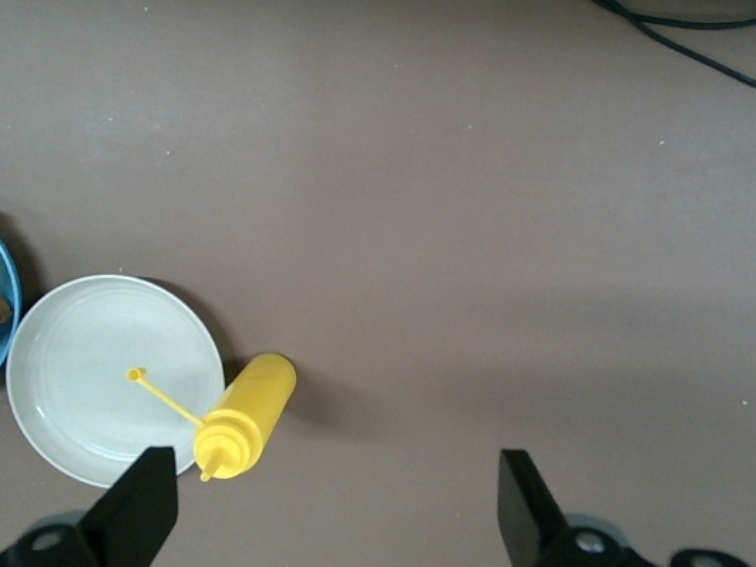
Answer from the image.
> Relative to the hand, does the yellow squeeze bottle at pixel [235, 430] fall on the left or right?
left
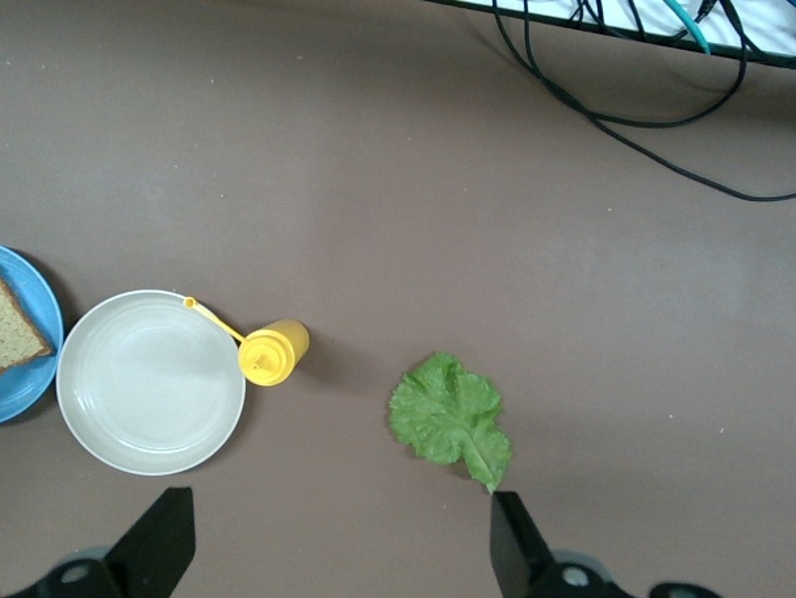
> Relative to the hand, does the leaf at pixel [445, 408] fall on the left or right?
right
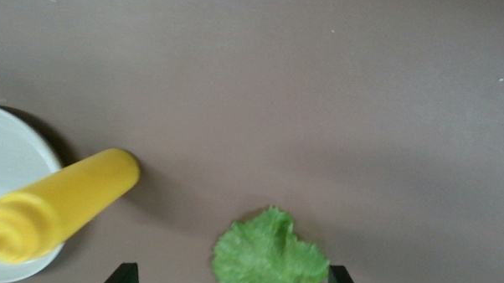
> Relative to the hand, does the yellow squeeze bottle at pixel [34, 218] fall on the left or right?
left
